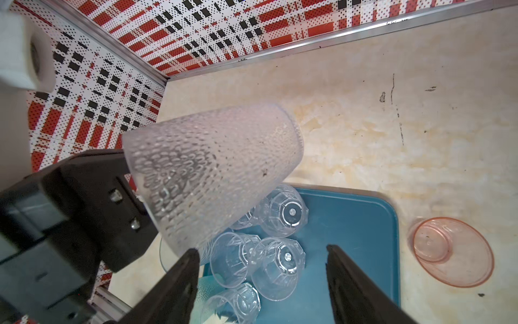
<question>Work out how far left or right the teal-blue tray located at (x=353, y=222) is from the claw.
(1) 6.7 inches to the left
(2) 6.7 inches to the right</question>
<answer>2</answer>
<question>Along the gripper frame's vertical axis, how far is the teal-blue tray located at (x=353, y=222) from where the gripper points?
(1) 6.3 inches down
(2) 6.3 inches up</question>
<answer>1</answer>
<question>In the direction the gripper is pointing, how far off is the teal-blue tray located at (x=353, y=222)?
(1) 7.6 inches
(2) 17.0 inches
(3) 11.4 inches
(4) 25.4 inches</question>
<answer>1</answer>
